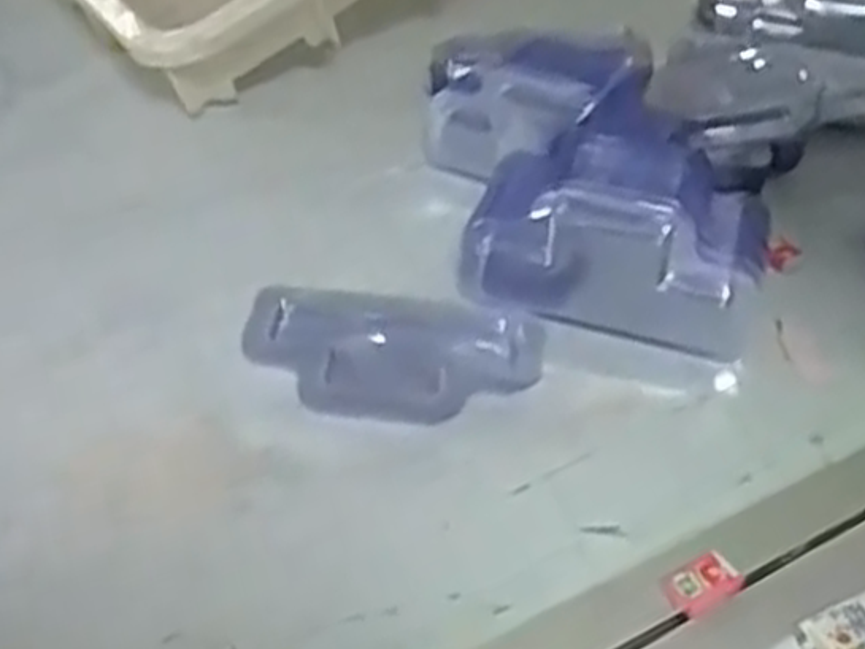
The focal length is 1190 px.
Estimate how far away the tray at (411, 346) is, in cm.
56.0
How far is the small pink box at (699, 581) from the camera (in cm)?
45.0
